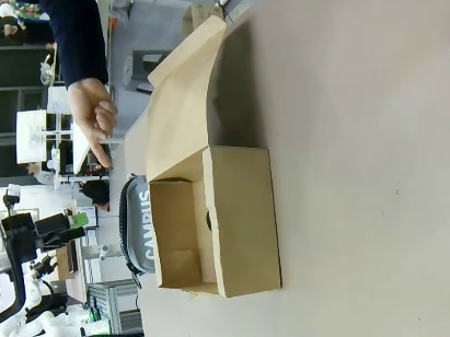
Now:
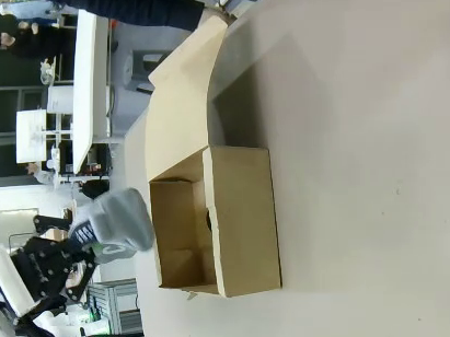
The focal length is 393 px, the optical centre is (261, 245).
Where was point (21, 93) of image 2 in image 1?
[21, 93]
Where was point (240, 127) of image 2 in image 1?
[240, 127]
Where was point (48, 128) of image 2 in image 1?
[48, 128]
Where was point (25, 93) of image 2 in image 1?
[25, 93]
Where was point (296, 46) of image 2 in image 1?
[295, 46]
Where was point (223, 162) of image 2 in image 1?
[223, 162]
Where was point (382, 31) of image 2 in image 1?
[382, 30]
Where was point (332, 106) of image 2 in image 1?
[331, 106]
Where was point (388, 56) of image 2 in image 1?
[387, 56]
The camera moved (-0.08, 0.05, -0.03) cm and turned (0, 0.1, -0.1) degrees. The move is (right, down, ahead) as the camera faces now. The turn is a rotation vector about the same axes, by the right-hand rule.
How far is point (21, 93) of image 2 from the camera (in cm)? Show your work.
Match in image 1: (21, 93)
Lens distortion: too large to triangulate
Depth ≈ 487.0 cm
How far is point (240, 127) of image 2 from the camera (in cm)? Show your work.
Match in image 1: (240, 127)
Lens distortion: small
Corrected for the turn = (240, 127) rotated by (0, -0.1, 0.1) degrees = (240, 127)
Shift in x = 240 - 240 = 0 px, too small to triangulate
Depth ≈ 55.0 cm
